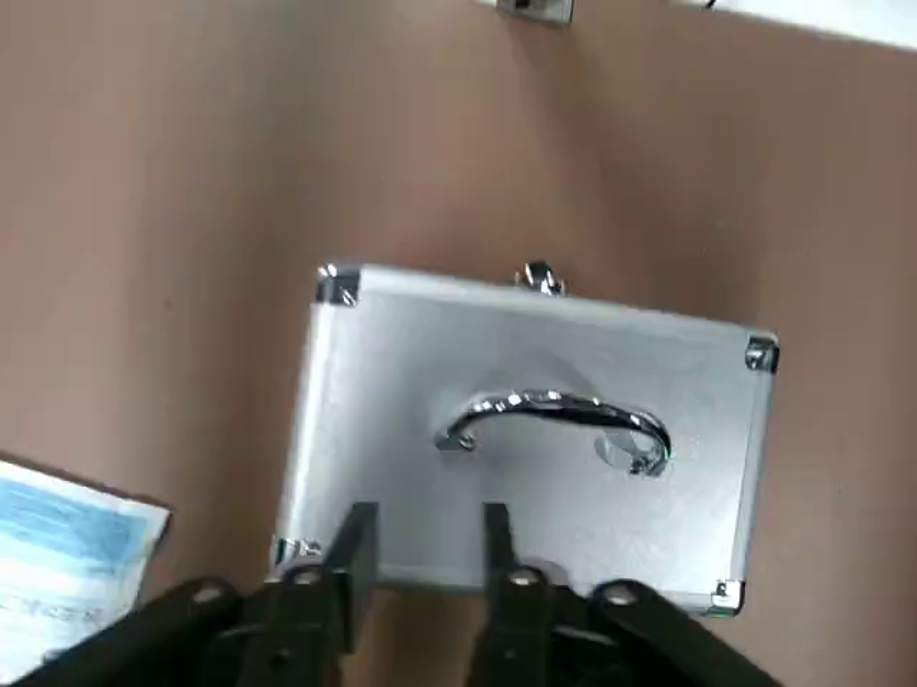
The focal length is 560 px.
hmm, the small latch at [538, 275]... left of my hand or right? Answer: right
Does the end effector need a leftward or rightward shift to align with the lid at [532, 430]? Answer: right
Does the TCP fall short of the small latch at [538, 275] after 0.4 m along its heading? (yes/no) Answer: no
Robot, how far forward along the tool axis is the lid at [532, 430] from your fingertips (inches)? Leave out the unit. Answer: 4.8
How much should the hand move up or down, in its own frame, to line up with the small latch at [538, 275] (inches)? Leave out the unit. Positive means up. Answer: 2.9
